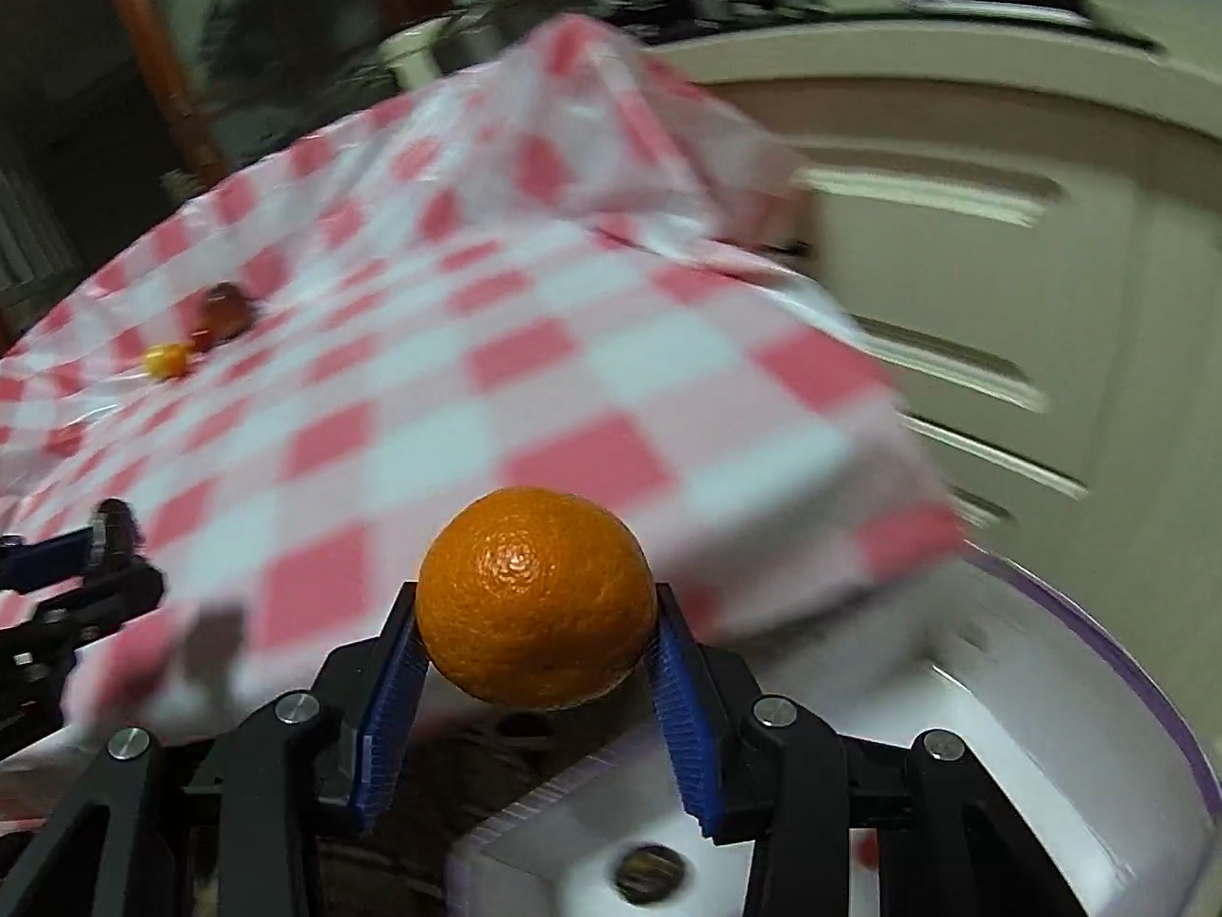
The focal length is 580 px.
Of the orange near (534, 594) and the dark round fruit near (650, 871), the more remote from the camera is the dark round fruit.
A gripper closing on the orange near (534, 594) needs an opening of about 1.8in.
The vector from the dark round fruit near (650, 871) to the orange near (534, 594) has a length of 10.7in.
